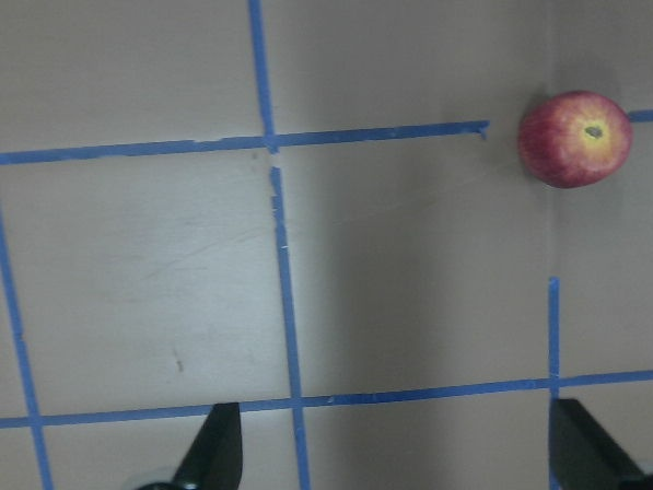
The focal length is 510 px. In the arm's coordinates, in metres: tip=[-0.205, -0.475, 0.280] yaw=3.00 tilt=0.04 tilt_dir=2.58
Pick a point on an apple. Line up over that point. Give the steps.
Apple: pixel (574, 139)
Spot straight below the gripper: (356, 252)
Offset right in the image ~ 0.158 m
Offset up in the image ~ 0.090 m
Image right, in the arm's axes = (cos(yaw), sin(yaw)) = (cos(3.00), sin(3.00)) = (-0.990, 0.141)
Image up, in the arm's axes = (-sin(yaw), cos(yaw)) = (-0.141, -0.990)
Move = offset right * image right + offset up * image up = 0.158 * (-0.990, 0.141) + 0.090 * (-0.141, -0.990) = (-0.169, -0.067) m
Goal = tip + move = (-0.205, -0.475) + (-0.169, -0.067) = (-0.374, -0.542) m
Length of the move = sqrt((-0.169)**2 + (-0.067)**2) = 0.182 m
Lined up before moving (within 0.02 m)? 0.182 >= 0.02, so no
